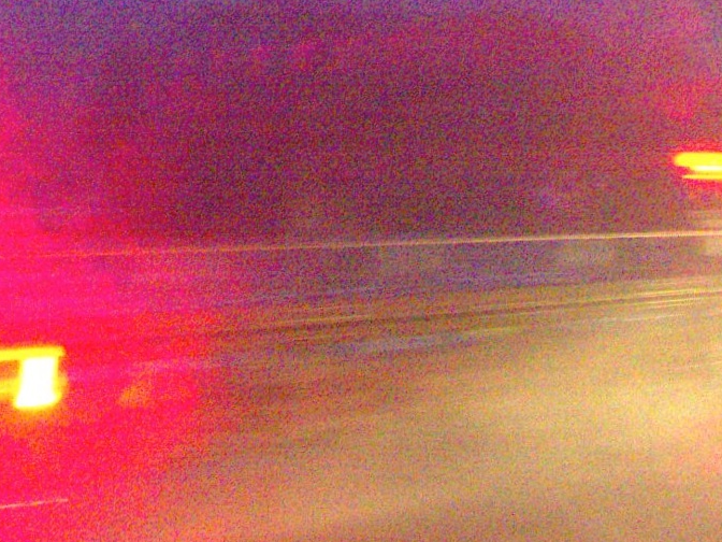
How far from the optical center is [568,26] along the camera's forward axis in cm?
1884

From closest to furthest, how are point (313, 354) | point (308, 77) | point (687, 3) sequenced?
point (313, 354) < point (687, 3) < point (308, 77)

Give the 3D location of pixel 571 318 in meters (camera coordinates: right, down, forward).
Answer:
(1.95, 0.41, 11.07)

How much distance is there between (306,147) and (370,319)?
669 inches

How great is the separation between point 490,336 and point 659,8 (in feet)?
26.4

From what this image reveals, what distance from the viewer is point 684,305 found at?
37.9 feet

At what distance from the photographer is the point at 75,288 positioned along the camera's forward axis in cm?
258

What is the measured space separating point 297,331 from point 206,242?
142 centimetres

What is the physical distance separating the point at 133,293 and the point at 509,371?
20.6 feet

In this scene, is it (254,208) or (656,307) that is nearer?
(656,307)

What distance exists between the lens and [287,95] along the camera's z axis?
24398 millimetres

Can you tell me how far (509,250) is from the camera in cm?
1171

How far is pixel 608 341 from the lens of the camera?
1038cm

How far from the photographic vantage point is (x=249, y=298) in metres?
7.09

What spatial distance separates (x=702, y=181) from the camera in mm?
13921

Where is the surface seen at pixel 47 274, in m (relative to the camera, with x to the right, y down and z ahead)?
(-0.76, 0.01, 2.51)

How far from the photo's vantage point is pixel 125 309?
105 inches

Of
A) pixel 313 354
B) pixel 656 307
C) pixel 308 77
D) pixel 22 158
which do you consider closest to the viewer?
pixel 22 158

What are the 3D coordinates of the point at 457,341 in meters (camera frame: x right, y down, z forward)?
(0.76, 0.55, 9.53)

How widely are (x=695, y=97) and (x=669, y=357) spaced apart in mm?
5197

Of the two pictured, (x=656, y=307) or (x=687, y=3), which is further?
(x=687, y=3)

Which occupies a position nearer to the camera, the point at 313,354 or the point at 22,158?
the point at 22,158

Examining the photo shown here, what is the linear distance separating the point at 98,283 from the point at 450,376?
6025mm
